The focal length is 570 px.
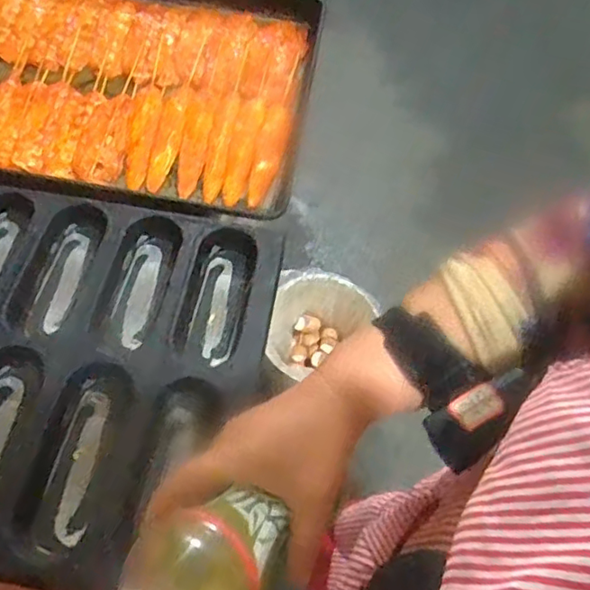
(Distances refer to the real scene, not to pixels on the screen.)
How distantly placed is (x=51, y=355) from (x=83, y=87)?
0.435 metres

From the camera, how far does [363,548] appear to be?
1.522 feet

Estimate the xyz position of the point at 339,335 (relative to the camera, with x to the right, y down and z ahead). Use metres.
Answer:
(0.104, 0.093, 1.368)

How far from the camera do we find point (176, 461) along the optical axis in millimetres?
601

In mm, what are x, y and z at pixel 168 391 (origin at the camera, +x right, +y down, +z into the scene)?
(-134, 100, 610)

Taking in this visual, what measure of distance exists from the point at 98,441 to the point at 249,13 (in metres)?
0.678

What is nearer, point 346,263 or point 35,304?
point 35,304

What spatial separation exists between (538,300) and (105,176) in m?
0.603

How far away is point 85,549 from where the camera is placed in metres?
0.554

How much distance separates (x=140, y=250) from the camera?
2.333 feet

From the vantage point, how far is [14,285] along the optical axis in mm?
651

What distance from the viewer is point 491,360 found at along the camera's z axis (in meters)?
0.357

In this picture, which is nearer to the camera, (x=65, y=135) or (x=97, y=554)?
(x=97, y=554)

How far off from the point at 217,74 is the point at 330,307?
64.8cm

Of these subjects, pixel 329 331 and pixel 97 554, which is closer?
pixel 97 554

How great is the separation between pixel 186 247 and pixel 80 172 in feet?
0.702

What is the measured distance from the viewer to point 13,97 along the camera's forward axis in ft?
2.633

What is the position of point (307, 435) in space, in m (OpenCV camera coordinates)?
(0.007, 0.083, 0.352)

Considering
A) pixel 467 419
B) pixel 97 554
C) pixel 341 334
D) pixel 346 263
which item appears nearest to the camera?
pixel 467 419

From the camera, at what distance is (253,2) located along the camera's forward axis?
0.865 metres

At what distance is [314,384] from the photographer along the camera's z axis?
1.202 feet

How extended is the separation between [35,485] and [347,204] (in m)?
1.230

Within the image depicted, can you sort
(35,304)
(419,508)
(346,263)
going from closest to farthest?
(419,508) < (35,304) < (346,263)
